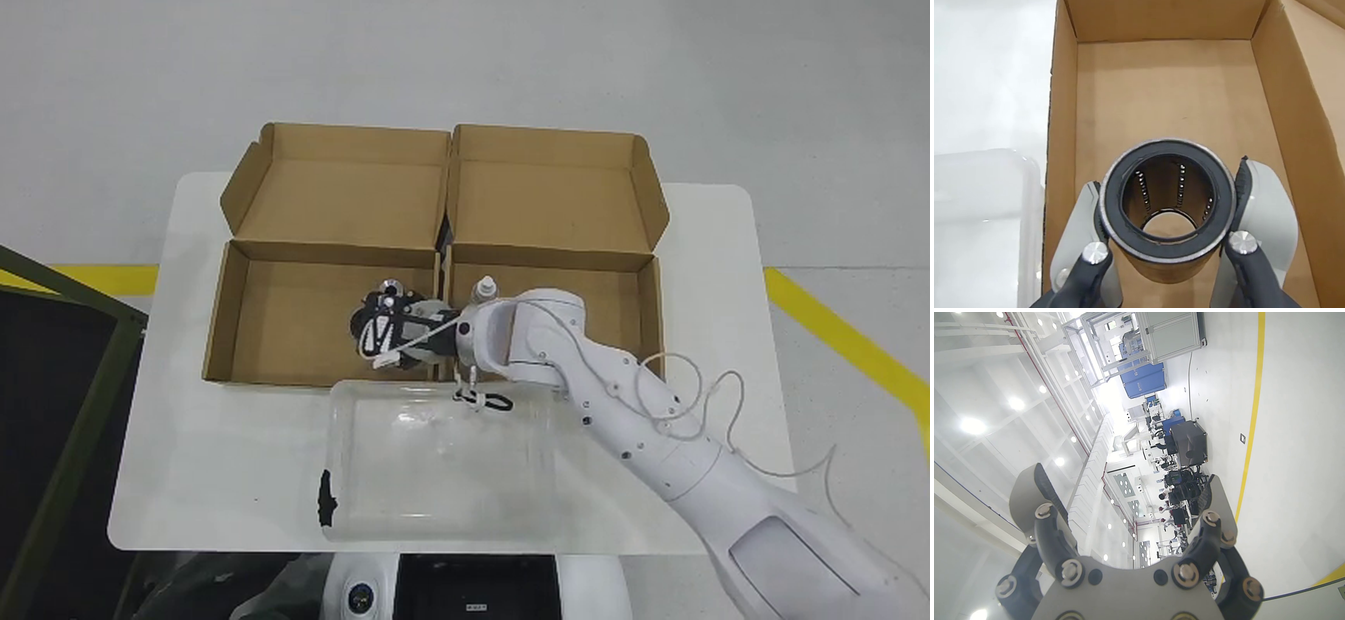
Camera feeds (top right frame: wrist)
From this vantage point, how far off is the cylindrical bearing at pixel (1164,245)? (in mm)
100 mm or so.
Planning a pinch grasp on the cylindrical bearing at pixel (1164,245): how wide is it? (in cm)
It measures about 5 cm.
